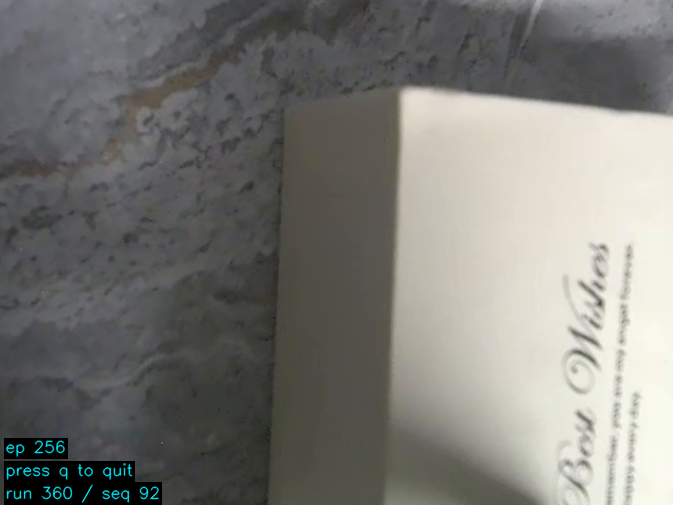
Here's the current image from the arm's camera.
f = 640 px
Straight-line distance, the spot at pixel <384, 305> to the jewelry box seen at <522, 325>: 20 millimetres.
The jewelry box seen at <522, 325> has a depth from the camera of 88 millimetres.
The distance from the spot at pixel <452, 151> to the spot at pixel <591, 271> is 28 millimetres.
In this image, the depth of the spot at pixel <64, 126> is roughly 85 millimetres.
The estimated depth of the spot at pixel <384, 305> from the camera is 80 millimetres.
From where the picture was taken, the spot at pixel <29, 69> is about 81 millimetres away.
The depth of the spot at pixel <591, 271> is 94 millimetres.
